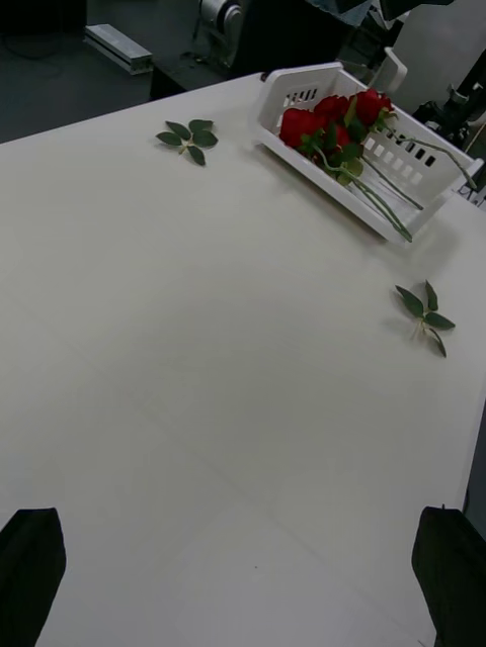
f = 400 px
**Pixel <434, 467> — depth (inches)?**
Somewhere near 17.5 inches.

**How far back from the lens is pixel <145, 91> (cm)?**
Looks like 228.6 centimeters.

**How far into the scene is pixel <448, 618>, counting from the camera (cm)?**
It's 8.5 centimeters away.

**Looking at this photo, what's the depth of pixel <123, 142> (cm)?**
About 62.0 centimeters.

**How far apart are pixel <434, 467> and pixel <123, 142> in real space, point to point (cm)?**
They're about 62.9 centimeters apart.

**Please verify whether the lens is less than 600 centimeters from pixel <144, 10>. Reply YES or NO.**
YES.

